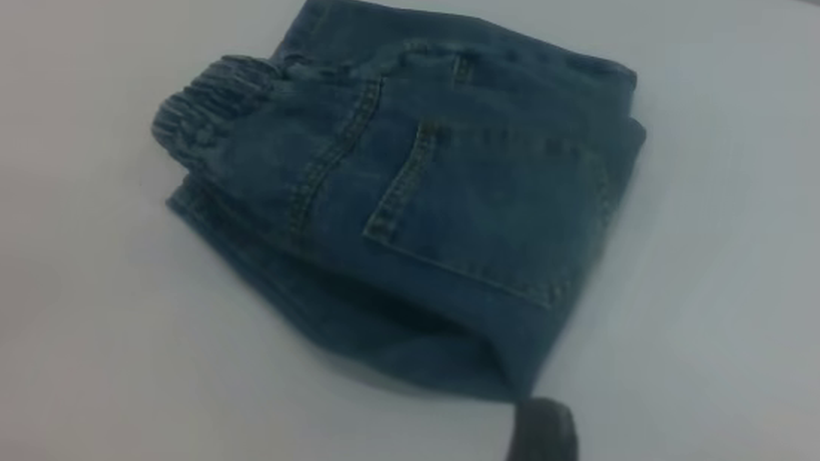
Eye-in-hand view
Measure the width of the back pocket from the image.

Approximately 126mm.

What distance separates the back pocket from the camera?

Approximately 526mm.

